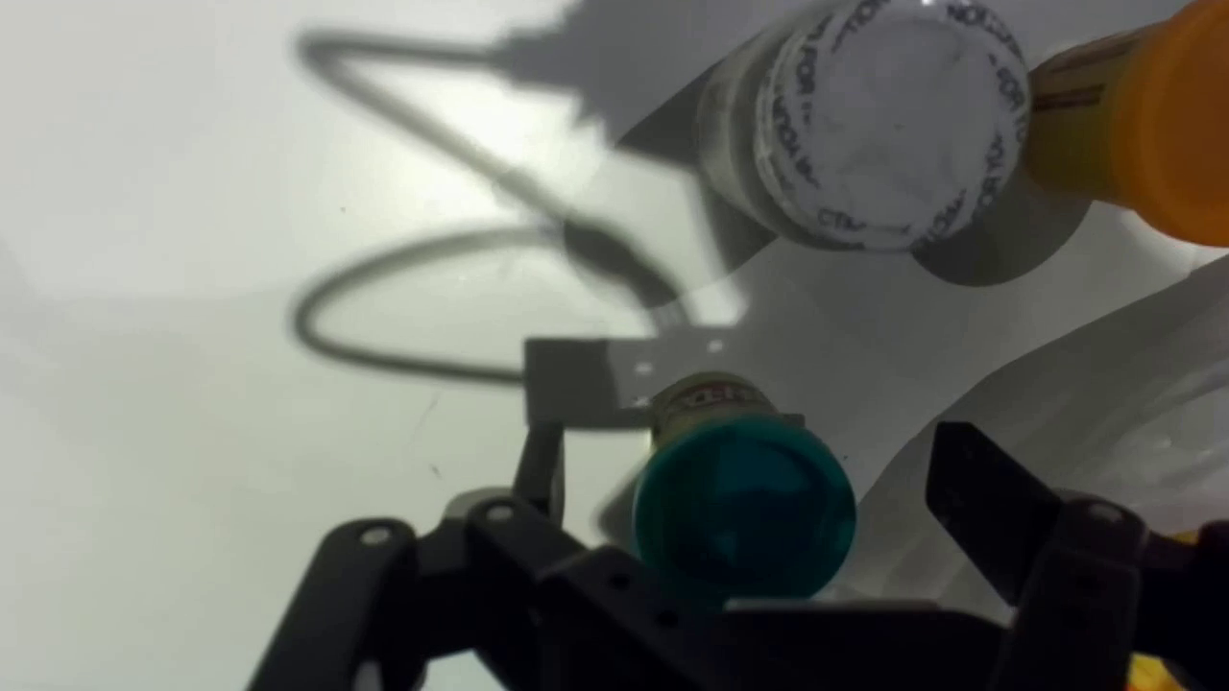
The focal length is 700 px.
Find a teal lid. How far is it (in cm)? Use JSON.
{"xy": [743, 505], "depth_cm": 16.3}
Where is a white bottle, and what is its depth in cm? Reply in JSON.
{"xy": [894, 124], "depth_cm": 10.8}
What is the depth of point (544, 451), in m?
0.139
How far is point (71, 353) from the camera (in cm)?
20.8
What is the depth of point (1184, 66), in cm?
13.4
